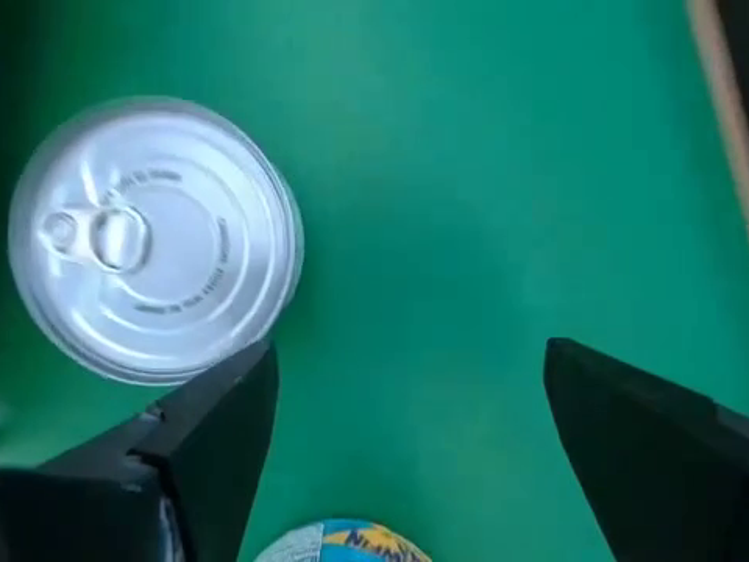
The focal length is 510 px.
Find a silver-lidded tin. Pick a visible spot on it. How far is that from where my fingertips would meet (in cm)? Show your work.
Where the fingertips would meet: pixel (405, 369), depth: about 10.9 cm
Silver-lidded tin: pixel (155, 236), depth: about 15.8 cm
Forward = object depth - fingertip depth = 15.8 - 10.9 = 4.9 cm
Right of the fingertips: about -7.3 cm
Down from the fingertips: about -3.3 cm
Distance = sqrt(forward^2 + right^2 + down^2) = sqrt(4.9^2 + (-7.3)^2 + (-3.3)^2) = 9.4 cm
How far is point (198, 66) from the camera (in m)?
0.18
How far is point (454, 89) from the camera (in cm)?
18.1
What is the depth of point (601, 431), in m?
0.09
